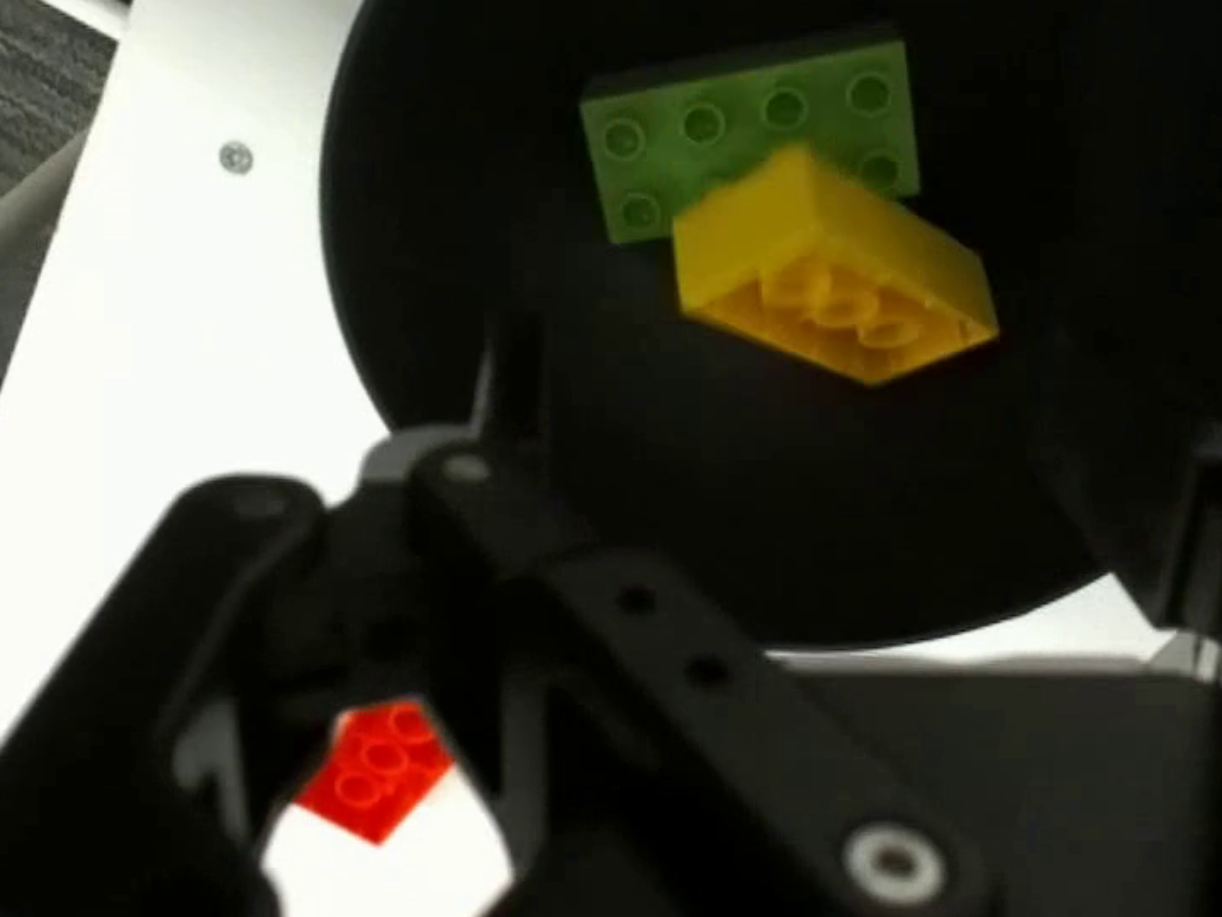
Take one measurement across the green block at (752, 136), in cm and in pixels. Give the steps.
Physical size ~ 6.3 cm
Opposite edges: (592, 163), (912, 111)
Size in pixels = sqrt((912 - 592)**2 + (163 - 111)**2) = 324 px
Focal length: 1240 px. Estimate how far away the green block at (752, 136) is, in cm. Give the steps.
Depth = focal length * physical size / size in pixels = 1240 * 6.3 / 324 = 24.1 cm
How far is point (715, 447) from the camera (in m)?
0.272
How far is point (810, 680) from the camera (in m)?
0.090
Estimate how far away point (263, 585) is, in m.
0.102
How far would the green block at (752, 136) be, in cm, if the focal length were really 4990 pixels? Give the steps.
Depth = focal length * physical size / size in pixels = 4990 * 6.3 / 324 = 97.0 cm
